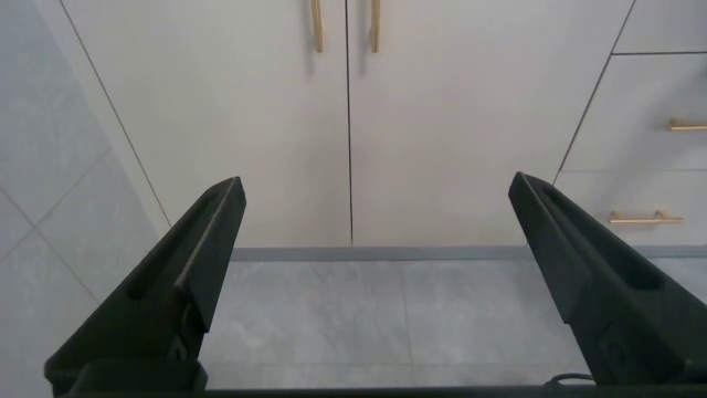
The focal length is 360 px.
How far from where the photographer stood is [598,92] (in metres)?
0.591

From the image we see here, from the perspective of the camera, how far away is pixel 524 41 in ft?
1.748

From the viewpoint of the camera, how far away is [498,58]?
1.807ft

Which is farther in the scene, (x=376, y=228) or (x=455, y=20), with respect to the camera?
(x=376, y=228)

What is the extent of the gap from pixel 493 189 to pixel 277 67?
0.483 meters

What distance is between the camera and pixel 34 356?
491 millimetres

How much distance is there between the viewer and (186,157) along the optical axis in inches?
26.33

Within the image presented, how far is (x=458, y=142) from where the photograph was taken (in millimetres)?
657

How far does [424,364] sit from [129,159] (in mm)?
729

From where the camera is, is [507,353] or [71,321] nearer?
[71,321]

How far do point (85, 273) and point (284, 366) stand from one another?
42.6 cm

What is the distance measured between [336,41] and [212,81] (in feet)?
0.680

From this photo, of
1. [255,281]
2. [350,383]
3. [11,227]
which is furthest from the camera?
[255,281]

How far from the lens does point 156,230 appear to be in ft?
2.637

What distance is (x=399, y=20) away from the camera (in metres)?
0.510

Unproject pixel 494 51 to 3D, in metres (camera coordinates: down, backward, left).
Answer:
(-0.229, -0.543, -0.215)

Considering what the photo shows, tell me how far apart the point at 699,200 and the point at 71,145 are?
1216 mm

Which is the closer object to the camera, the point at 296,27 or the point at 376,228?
the point at 296,27

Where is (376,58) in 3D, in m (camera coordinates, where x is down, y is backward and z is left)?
(-0.220, -0.548, -0.036)

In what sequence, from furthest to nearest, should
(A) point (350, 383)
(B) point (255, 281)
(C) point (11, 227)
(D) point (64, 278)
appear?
(B) point (255, 281), (A) point (350, 383), (D) point (64, 278), (C) point (11, 227)

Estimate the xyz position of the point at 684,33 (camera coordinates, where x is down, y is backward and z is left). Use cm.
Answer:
(-25.2, -53.3, -49.9)

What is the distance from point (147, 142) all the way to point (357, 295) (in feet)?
1.893

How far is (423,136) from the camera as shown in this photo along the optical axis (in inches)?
25.54
